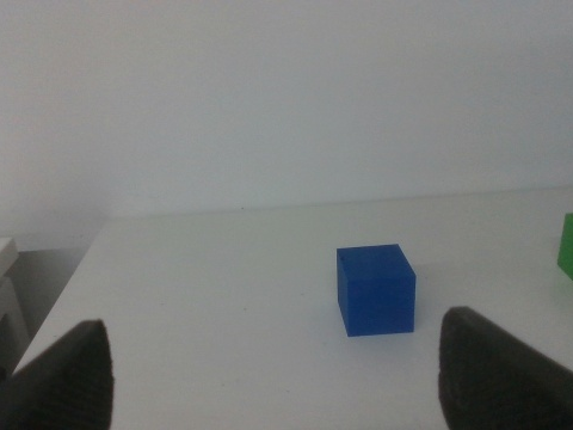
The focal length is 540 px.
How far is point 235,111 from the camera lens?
61.2 centimetres

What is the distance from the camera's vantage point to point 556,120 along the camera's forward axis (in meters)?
0.632

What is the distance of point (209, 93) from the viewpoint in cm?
60.3

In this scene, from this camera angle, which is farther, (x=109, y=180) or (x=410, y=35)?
(x=109, y=180)

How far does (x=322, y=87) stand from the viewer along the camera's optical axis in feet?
1.987

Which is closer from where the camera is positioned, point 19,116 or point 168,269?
point 168,269

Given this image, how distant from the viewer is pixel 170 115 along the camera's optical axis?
2.005 ft

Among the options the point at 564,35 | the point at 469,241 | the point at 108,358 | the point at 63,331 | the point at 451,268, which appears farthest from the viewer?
the point at 564,35

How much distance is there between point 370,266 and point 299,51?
0.279m

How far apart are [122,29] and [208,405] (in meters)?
0.404

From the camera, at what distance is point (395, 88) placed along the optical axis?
2.001 feet

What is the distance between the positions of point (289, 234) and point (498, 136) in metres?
0.268

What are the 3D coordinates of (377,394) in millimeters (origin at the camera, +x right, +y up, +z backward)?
(61, -121, -368)

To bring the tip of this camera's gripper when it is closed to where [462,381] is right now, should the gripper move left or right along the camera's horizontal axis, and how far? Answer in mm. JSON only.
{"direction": "right", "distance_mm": 36}

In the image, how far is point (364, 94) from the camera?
2.004ft

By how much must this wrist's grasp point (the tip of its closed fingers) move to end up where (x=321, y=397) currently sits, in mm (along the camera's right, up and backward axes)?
(25, -92, -249)

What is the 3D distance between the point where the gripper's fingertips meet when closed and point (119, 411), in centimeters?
29.0

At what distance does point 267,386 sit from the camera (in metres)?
0.381

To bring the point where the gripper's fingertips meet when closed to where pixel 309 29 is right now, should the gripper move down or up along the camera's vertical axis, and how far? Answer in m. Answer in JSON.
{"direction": "up", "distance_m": 0.229}

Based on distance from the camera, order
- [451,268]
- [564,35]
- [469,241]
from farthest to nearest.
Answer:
[564,35] > [469,241] > [451,268]

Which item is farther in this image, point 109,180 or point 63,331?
point 109,180

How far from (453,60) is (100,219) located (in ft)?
1.476

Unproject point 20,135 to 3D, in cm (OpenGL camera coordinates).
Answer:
(-30.6, 9.2, -61.3)

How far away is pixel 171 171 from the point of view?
2.097 ft

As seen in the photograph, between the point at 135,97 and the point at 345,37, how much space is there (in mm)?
240

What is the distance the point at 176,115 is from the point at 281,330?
0.970ft

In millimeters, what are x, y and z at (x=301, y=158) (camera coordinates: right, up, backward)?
(18, 67, -639)
